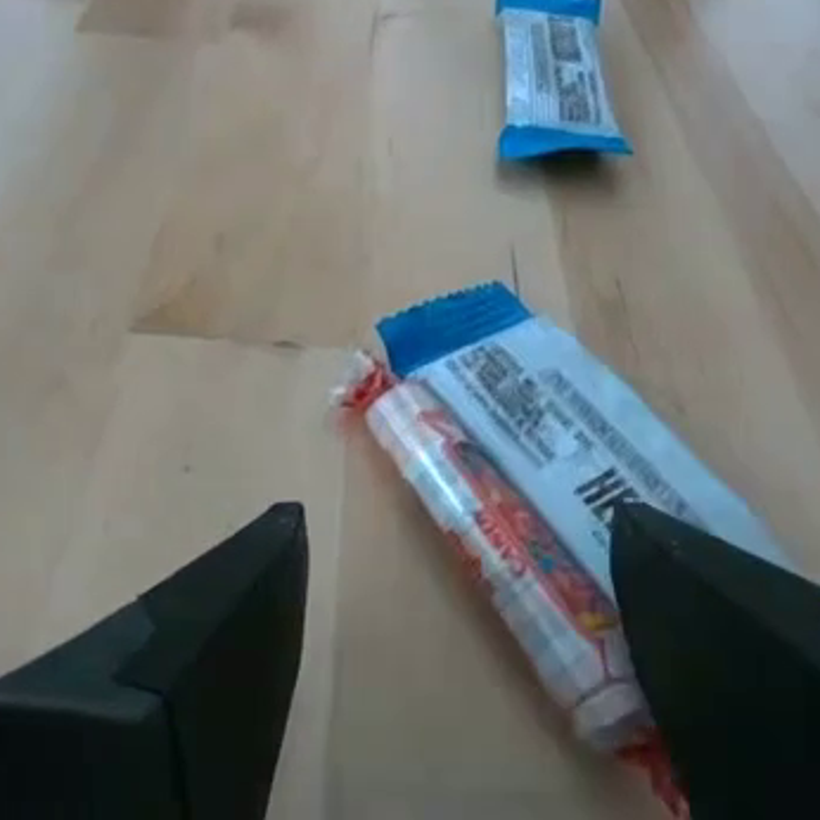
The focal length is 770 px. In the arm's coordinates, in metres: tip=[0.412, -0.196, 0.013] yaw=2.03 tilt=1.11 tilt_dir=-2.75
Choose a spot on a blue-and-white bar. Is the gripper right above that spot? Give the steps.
Blue-and-white bar: at (579, 441)
Spot straight below the gripper: (453, 562)
Gap right in the image: about 0.020 m
Gap up in the image: about 0.021 m
Image right, in the arm's axes = (cos(yaw), sin(yaw)) = (cos(2.03), sin(2.03)) = (-0.443, 0.896)
Image up, in the arm's axes = (-sin(yaw), cos(yaw)) = (-0.896, -0.443)
Move = gap right * image right + gap up * image up = 0.020 * (-0.443, 0.896) + 0.021 * (-0.896, -0.443) = (-0.028, 0.009) m
New position = tip + move = (0.412, -0.196) + (-0.028, 0.009) = (0.384, -0.187) m
Distance to move = sqrt((-0.028)^2 + 0.009^2) = 0.029 m
Lined up (within 0.02 m)? 0.029 >= 0.02, so no
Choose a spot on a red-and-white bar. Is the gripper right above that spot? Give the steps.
Red-and-white bar: at (494, 536)
Spot straight below the gripper: (453, 562)
Gap right in the image: about 0.005 m
Gap up in the image: about 0.003 m
Image right, in the arm's axes = (cos(yaw), sin(yaw)) = (cos(2.03), sin(2.03)) = (-0.443, 0.896)
Image up, in the arm's axes = (-sin(yaw), cos(yaw)) = (-0.896, -0.443)
Move = gap right * image right + gap up * image up = 0.005 * (-0.443, 0.896) + 0.003 * (-0.896, -0.443) = (-0.005, 0.003) m
New position = tip + move = (0.412, -0.196) + (-0.005, 0.003) = (0.407, -0.193) m
Distance to move = sqrt((-0.005)^2 + 0.003^2) = 0.006 m
Lined up (within 0.02 m)? 0.006 < 0.02, so yes
